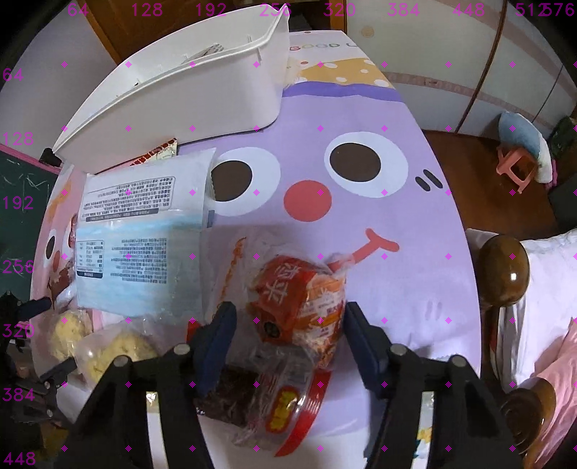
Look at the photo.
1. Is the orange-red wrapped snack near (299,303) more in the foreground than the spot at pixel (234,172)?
Yes
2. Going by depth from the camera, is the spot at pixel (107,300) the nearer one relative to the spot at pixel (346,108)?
Yes
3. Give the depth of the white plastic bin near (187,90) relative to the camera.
About 12.0 centimetres
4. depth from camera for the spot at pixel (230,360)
About 11.1 centimetres
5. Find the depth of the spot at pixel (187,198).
About 13.2 centimetres
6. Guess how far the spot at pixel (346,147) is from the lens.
About 16.0 centimetres
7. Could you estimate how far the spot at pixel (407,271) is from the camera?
About 12.6 centimetres
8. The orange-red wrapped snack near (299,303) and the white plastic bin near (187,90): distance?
About 16.5 centimetres
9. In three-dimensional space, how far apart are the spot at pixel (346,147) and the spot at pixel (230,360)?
About 17.1 centimetres
